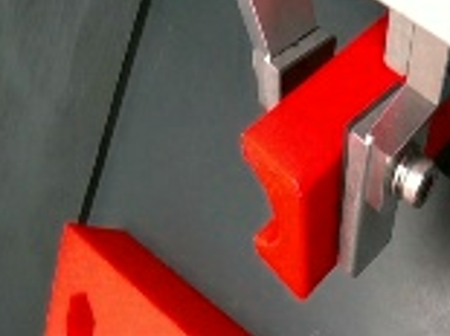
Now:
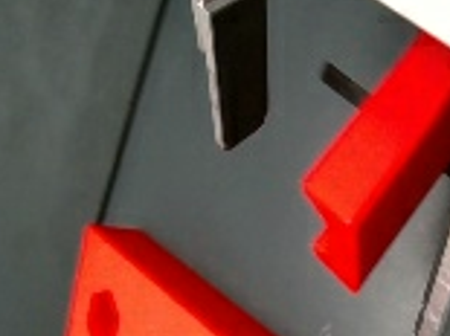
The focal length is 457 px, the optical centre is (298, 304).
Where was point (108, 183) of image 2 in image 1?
[91, 182]
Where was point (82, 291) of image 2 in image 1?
[59, 293]
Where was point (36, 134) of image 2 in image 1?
[15, 129]
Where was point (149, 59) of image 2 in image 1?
[133, 52]
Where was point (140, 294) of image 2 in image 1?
[117, 297]
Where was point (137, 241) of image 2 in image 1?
[118, 242]
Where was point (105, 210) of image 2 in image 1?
[89, 210]
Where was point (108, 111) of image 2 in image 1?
[91, 106]
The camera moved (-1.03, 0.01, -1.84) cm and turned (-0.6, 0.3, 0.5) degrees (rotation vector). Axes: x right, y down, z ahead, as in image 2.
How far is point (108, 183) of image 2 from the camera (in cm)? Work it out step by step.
In image 1: (91, 182)
Lens distortion: small, but non-square pixels can throw off triangulation
Depth: about 40.5 cm
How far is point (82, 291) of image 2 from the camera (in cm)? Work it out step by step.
In image 1: (59, 293)
Lens distortion: small
With the camera's turn undone = (59, 293) rotated by (0.6, -0.3, -0.5) degrees = (56, 290)
Shift in x = 56 - 82 = -26 px
Pixels from centre = 56 - 298 = -242 px
Depth = (focal length * move right - pixels from centre * move ahead) / shift = (457 * (-1.03) - (-242) * (-1.84)) / (-26) = (-470.71 - 445.28) / (-26) = -915.99 / (-26) = 35.2 cm
